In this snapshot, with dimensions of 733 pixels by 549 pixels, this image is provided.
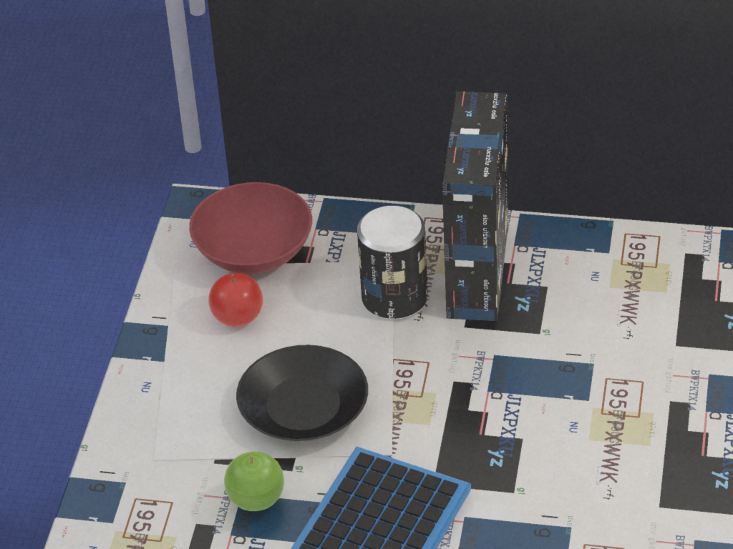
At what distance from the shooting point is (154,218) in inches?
143.81

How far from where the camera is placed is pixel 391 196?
300.4cm

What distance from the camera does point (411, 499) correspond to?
2289 mm

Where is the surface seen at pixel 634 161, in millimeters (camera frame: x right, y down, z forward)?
(344, -145, 2892)

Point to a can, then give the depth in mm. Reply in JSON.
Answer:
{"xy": [392, 261], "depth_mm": 2433}

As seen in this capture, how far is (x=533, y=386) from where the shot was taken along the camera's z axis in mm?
2417

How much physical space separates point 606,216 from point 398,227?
59.2 centimetres

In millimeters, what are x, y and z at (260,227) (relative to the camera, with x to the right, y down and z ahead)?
(-122, -54, 2611)

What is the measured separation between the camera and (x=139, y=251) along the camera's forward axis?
3.596 m

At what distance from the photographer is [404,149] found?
294.3cm

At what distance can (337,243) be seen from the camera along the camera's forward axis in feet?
8.515

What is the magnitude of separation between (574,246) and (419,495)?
0.425m

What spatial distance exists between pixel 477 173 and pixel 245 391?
0.339m

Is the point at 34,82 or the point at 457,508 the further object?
the point at 34,82

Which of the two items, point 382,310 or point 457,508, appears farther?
point 382,310

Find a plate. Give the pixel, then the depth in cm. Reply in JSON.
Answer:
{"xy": [302, 392], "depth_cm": 241.8}

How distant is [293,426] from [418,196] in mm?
683

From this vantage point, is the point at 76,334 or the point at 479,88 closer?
the point at 479,88

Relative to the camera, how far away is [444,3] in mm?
2769
